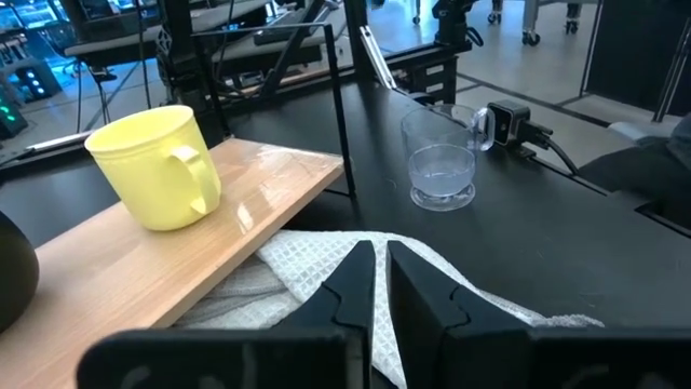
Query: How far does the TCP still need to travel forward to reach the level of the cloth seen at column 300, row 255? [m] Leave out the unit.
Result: 0.160
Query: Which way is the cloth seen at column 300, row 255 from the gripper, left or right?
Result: left
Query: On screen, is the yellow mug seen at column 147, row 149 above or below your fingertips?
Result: above
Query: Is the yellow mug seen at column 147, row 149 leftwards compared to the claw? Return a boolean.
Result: true
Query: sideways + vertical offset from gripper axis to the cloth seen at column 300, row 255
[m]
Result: left by 0.050, then down by 0.089
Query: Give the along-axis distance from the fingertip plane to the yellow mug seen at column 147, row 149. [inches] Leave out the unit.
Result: 6.4
